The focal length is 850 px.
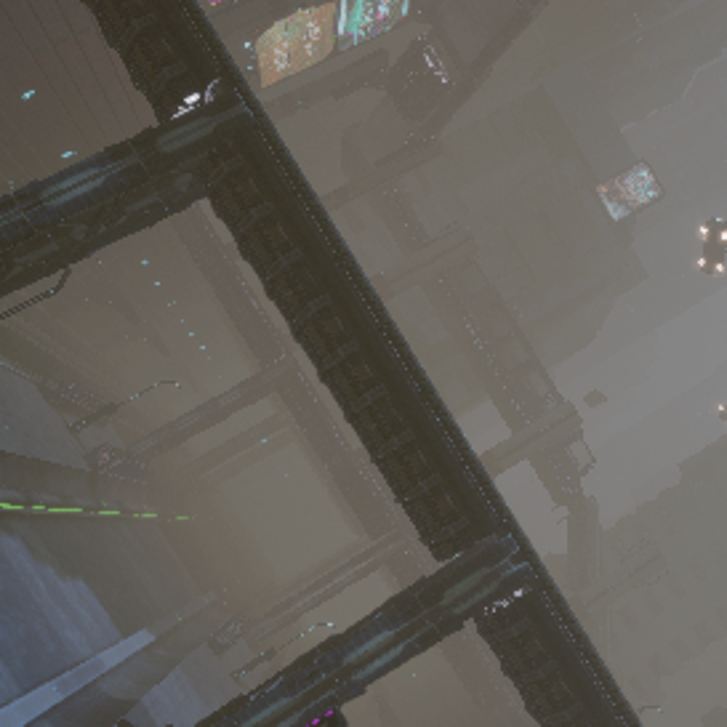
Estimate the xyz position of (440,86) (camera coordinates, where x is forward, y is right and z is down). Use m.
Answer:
(63.18, 6.04, -19.03)

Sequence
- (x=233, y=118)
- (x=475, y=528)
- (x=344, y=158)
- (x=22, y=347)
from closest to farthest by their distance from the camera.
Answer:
(x=475, y=528) → (x=233, y=118) → (x=22, y=347) → (x=344, y=158)

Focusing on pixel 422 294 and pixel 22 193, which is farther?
pixel 422 294

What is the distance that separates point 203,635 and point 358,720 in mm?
31725

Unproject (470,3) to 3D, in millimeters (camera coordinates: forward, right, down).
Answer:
(59674, 7634, -23278)

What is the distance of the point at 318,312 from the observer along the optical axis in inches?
897

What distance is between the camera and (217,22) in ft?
176

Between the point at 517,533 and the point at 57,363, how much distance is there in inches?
1613

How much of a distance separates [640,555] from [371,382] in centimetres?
5202

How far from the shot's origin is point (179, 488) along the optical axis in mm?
72530

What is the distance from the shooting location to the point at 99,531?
4432 cm

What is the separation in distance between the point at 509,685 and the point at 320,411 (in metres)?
22.1

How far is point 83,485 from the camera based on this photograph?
148 feet

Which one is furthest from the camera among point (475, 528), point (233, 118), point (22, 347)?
point (22, 347)

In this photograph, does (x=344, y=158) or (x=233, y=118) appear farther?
(x=344, y=158)

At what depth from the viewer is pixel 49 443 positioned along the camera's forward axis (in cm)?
4099

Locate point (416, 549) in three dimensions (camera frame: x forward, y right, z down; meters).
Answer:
(55.63, 3.69, 12.43)

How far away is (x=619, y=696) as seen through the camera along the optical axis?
68.1ft

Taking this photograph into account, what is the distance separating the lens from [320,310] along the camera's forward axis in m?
22.8

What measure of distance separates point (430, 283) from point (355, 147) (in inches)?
479

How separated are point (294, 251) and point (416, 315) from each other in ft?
192

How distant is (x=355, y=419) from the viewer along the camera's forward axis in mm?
22999

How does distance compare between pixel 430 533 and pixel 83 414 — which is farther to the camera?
pixel 83 414
